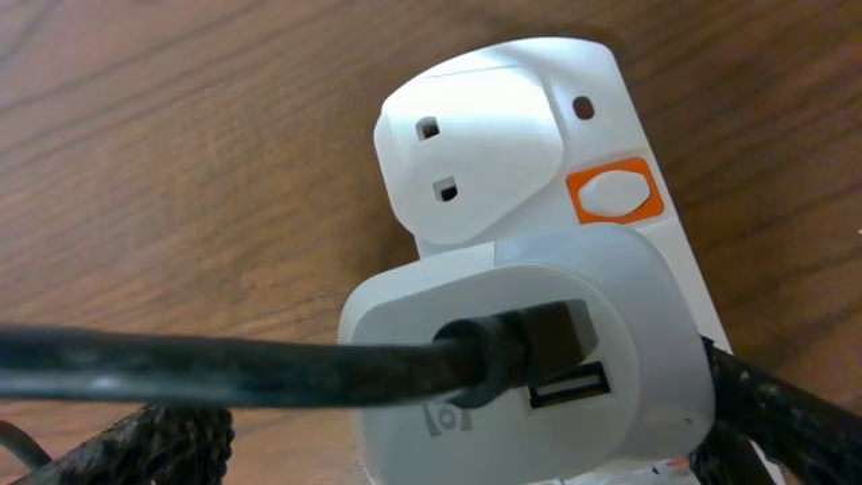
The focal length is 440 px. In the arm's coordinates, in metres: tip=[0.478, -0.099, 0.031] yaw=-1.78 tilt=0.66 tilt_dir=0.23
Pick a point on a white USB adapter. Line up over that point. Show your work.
White USB adapter: pixel (635, 297)
Spot straight below the gripper: (426, 400)
Gap right in the image ≈ 0.041 m
Gap up in the image ≈ 0.022 m
Image right, in the arm's axes = (cos(yaw), sin(yaw)) = (cos(-1.78), sin(-1.78)) = (-0.208, -0.978)
Image up, in the arm's axes = (-sin(yaw), cos(yaw)) = (0.978, -0.208)
Move = gap right × image right + gap up × image up = 0.041 × (-0.208, -0.978) + 0.022 × (0.978, -0.208) = (0.013, -0.045) m
Goal = tip + move = (0.478, -0.099) + (0.013, -0.045) = (0.491, -0.144) m
Length of the move = √(0.013² + (-0.045)²) = 0.047 m
Already lined up (within 0.02 m)? 0.047 ≥ 0.02, so no
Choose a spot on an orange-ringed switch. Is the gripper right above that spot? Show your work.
Orange-ringed switch: pixel (617, 191)
Spot straight below the gripper: (426, 400)
Gap right in the image ≈ 0.043 m
Gap up in the image ≈ 0.048 m
Image right, in the arm's axes = (cos(yaw), sin(yaw)) = (cos(-1.78), sin(-1.78)) = (-0.208, -0.978)
Image up, in the arm's axes = (-sin(yaw), cos(yaw)) = (0.978, -0.208)
Move = gap right × image right + gap up × image up = 0.043 × (-0.208, -0.978) + 0.048 × (0.978, -0.208) = (0.038, -0.052) m
Goal = tip + move = (0.478, -0.099) + (0.038, -0.052) = (0.516, -0.151) m
Length of the move = √(0.038² + (-0.052)²) = 0.064 m
Lined up (within 0.02 m)? 0.064 ≥ 0.02, so no
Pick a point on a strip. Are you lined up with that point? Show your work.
Strip: pixel (485, 135)
Spot straight below the gripper: (426, 400)
Gap right in the image ≈ 0.012 m
Gap up in the image ≈ 0.065 m
Image right, in the arm's axes = (cos(yaw), sin(yaw)) = (cos(-1.78), sin(-1.78)) = (-0.208, -0.978)
Image up, in the arm's axes = (-sin(yaw), cos(yaw)) = (0.978, -0.208)
Move = gap right × image right + gap up × image up = 0.012 × (-0.208, -0.978) + 0.065 × (0.978, -0.208) = (0.061, -0.025) m
Goal = tip + move = (0.478, -0.099) + (0.061, -0.025) = (0.539, -0.124) m
Length of the move = √(0.061² + (-0.025)²) = 0.066 m
Lined up (within 0.02 m)? 0.066 ≥ 0.02, so no
